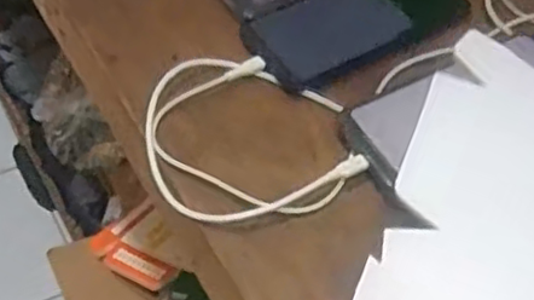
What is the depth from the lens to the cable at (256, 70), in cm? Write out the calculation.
Opposite edges: (146, 159), (366, 159)
Real size parallel to the image plane ≈ 14.8 cm
Size in pixels = 366 - 146 = 220 px
Focal length ≈ 750 px
Distance from the camera = focal length * real size / size in pixels = 750 * 14.8 / 220 = 50.5 cm
